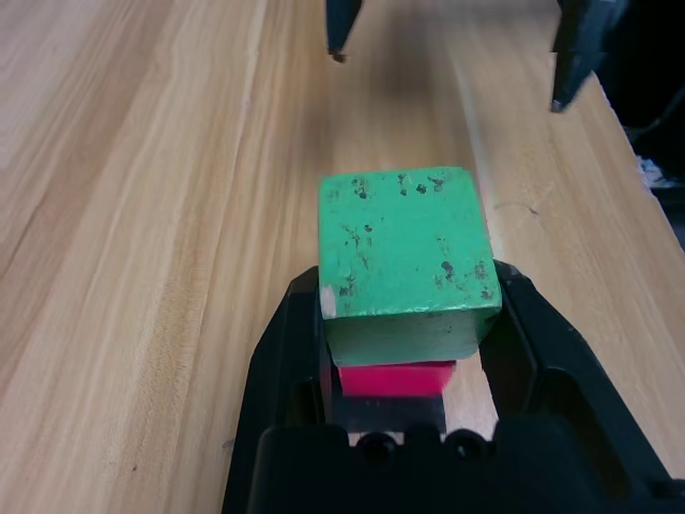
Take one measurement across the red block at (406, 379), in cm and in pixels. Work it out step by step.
Real span ~ 3.9 cm
Edge pixels: (342, 383), (449, 378)
Apparent span = sqrt((449 - 342)**2 + (383 - 378)**2) = 107 px
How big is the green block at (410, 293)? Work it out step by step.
Real span ~ 5.4 cm
Edge pixels: (401, 170), (415, 361)
Apparent span = sqrt((415 - 401)**2 + (361 - 170)**2) = 192 px
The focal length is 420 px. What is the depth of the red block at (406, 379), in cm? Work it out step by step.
Depth = focal length * real span / apparent span = 420 * 3.9 / 107 = 15.3 cm
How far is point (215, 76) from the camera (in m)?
0.294
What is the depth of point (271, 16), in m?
0.331
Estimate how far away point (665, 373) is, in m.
0.174
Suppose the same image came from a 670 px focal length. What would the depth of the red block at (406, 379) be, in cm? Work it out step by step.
Depth = focal length * real span / apparent span = 670 * 3.9 / 107 = 24.4 cm
